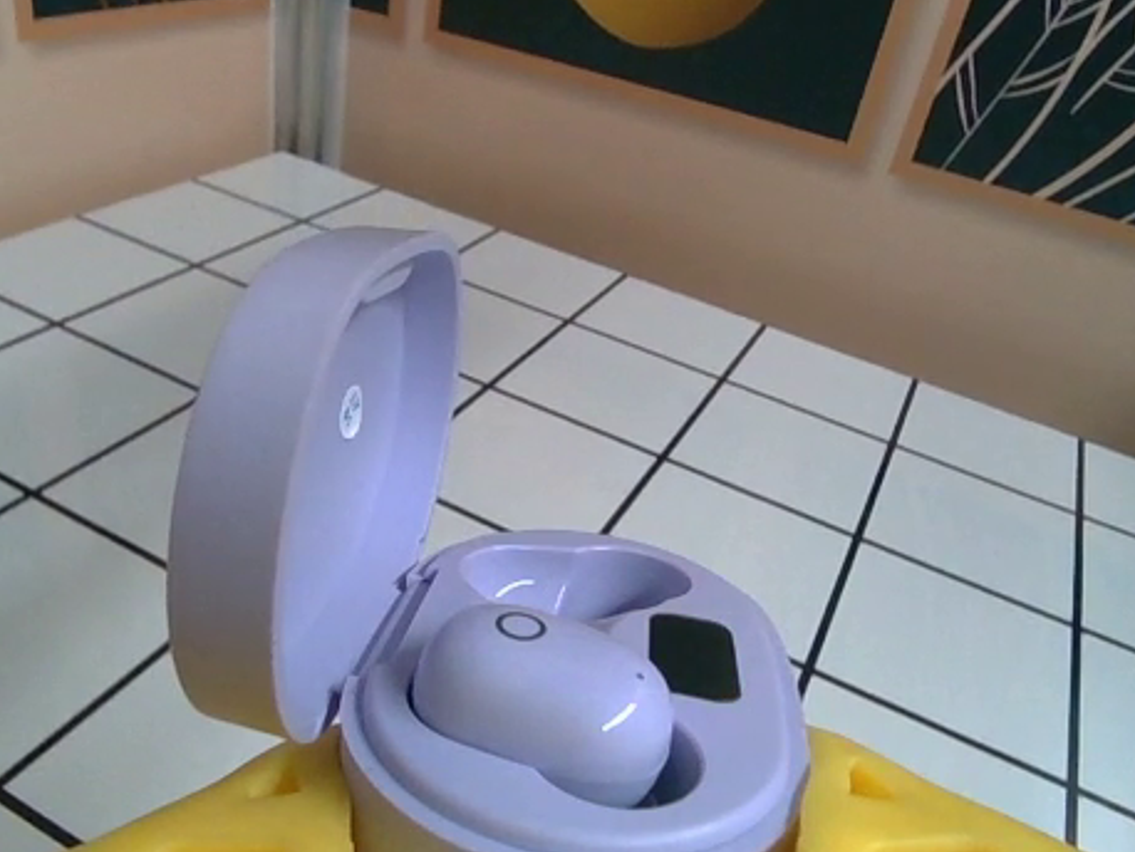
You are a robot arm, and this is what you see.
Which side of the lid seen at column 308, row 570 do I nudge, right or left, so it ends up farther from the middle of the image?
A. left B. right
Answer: B
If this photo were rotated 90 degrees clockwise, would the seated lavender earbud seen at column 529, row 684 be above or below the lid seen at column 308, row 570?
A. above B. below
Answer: B
